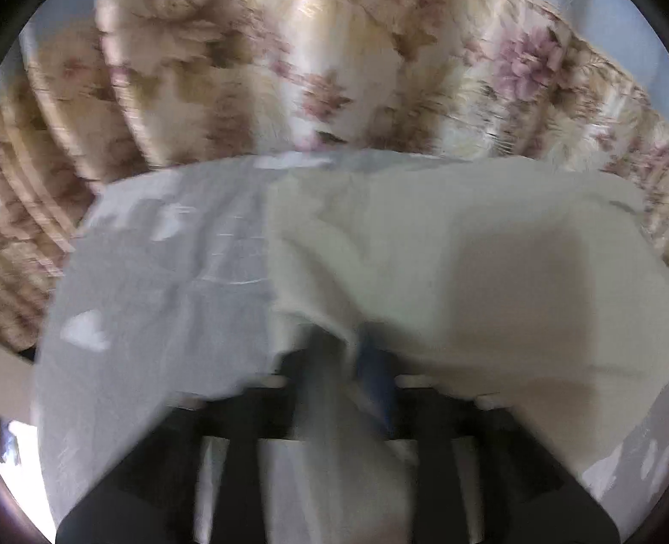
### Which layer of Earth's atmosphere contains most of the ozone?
The stratosphere

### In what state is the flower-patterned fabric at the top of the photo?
Gathered into folds

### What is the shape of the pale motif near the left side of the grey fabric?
The pale motif is shaped like a heart.

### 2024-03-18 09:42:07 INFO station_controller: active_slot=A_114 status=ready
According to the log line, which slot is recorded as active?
The active slot is recorded as A_114.

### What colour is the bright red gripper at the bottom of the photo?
Black

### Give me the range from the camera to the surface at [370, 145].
About 0.289 m from the camera.

